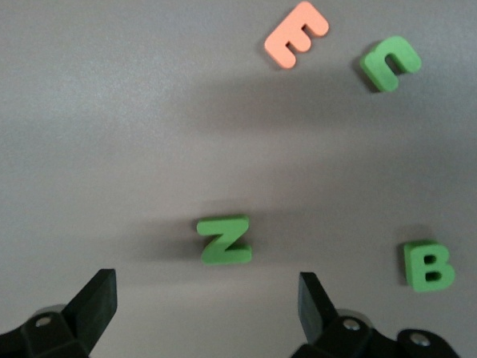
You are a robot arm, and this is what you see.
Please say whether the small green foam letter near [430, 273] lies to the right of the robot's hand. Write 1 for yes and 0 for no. 1
